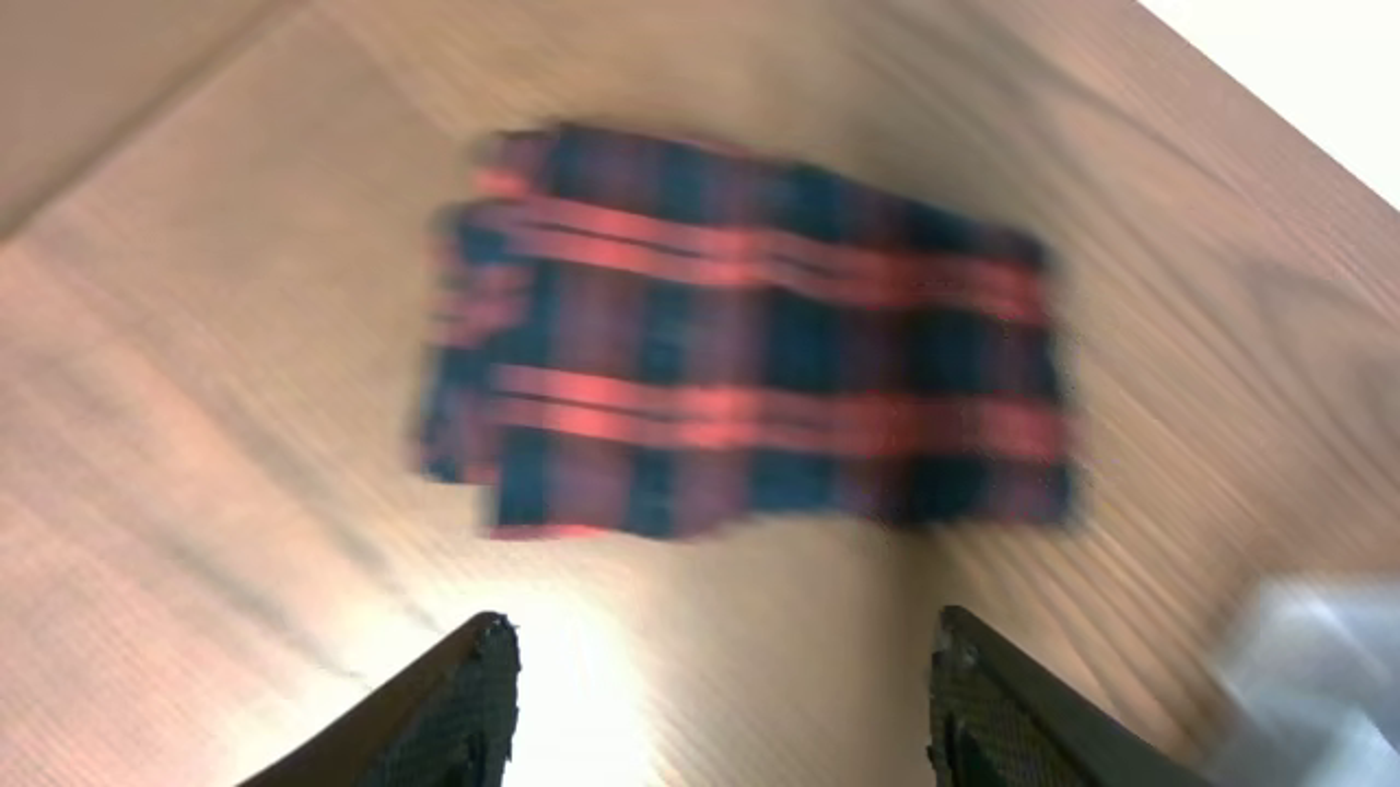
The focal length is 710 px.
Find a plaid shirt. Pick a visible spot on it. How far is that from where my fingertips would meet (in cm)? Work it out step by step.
Where the fingertips would meet: at (697, 646), depth ~ 9.5 cm
Plaid shirt: at (747, 337), depth ~ 37.8 cm
Forward = object depth - fingertip depth = 37.8 - 9.5 = 28.3 cm
Right of the fingertips ~ 2.3 cm
Down from the fingertips ~ -6.4 cm
Straight-line distance = sqrt(forward**2 + right**2 + down**2) = sqrt(28.3**2 + 2.3**2 + (-6.4)**2) = 29.1 cm
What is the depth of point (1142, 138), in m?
0.428
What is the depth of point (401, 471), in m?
0.355
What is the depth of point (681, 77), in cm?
40.6
